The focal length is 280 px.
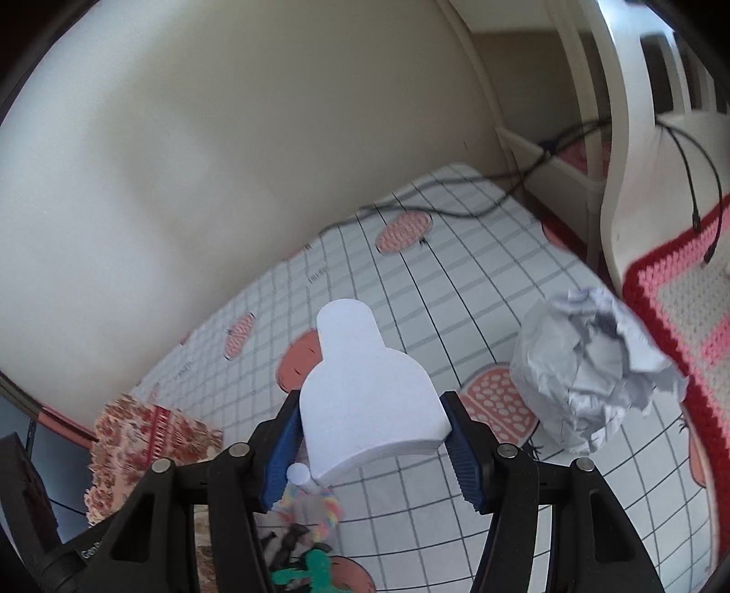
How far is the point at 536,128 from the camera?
11.83 inches

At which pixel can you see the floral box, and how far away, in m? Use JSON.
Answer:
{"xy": [146, 438], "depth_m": 0.192}

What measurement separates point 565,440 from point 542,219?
41.8 centimetres

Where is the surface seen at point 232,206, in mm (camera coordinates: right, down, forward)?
(-209, -178, 368)

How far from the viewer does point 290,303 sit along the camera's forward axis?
0.338 m

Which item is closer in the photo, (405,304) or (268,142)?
(405,304)

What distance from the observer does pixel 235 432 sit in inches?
10.66

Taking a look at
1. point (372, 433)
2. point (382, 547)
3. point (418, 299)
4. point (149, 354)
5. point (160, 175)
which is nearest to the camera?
point (372, 433)

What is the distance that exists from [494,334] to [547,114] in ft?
1.301

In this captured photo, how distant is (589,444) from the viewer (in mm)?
94

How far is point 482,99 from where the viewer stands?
287 millimetres

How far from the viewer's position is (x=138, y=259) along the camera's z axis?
0.383 meters

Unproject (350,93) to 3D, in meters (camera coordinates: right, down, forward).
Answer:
(-0.025, -0.299, 0.276)

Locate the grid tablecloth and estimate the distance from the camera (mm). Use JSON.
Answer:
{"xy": [411, 283], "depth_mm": 256}

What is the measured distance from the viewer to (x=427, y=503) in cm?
15.1

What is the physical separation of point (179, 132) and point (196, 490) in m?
0.429

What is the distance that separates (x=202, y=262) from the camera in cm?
42.4

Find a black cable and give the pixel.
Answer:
[438, 210]

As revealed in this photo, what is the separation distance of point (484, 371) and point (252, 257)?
40.9 centimetres

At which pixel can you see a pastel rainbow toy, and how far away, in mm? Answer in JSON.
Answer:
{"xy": [315, 511], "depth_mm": 182}

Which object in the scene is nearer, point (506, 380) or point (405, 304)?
point (506, 380)
